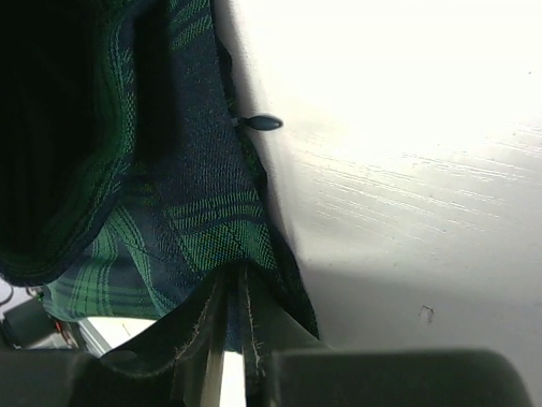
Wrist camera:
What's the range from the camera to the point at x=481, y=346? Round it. 0.09 m
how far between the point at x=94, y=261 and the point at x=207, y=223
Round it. 0.09 m
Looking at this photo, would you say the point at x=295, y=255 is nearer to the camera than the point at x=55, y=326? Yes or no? yes
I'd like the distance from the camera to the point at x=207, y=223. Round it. 0.14 m
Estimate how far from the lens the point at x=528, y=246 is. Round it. 0.08 m
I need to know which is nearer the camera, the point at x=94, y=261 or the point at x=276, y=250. the point at x=276, y=250
